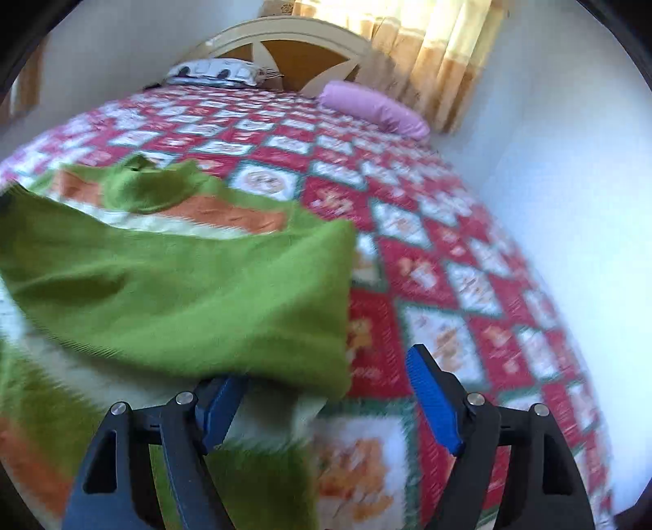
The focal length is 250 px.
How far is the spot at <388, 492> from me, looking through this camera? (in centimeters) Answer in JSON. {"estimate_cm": 9.3}
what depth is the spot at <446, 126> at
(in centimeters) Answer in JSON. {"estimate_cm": 130.8}
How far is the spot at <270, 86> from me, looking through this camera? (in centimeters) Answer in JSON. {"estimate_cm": 111.1}
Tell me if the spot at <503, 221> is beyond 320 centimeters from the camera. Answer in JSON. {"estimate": false}
